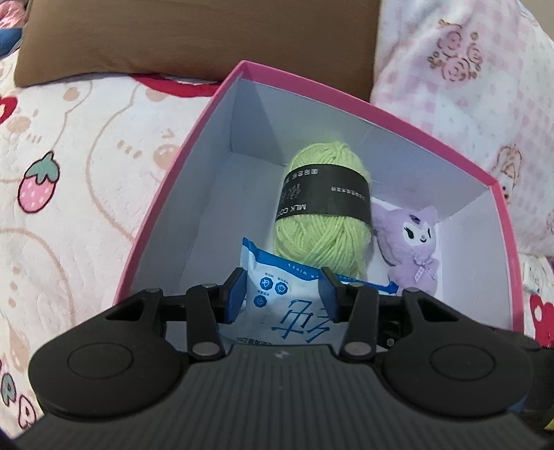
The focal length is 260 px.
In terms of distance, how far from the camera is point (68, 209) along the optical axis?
0.617 ft

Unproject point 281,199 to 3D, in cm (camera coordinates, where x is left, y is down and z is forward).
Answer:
(-0.1, -1.2, 20.7)

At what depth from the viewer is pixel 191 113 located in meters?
0.275

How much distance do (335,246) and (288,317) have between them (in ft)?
0.190

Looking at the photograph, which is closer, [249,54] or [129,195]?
[129,195]

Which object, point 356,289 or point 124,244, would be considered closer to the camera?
point 356,289

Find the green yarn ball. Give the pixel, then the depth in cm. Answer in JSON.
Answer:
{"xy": [324, 197], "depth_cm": 18.3}

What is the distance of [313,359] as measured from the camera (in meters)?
0.057

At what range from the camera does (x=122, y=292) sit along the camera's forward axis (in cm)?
8.4

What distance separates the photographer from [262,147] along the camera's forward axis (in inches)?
9.98

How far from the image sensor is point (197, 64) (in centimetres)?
27.4

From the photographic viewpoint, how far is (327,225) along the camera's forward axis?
6.92 inches

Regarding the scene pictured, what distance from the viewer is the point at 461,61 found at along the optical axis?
0.195 metres

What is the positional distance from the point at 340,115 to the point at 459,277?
217 millimetres

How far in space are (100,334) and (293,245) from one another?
142mm

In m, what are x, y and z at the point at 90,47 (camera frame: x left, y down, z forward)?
(0.258, -0.226, 0.223)

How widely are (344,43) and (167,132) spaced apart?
8.92 inches

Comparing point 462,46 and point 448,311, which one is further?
point 462,46
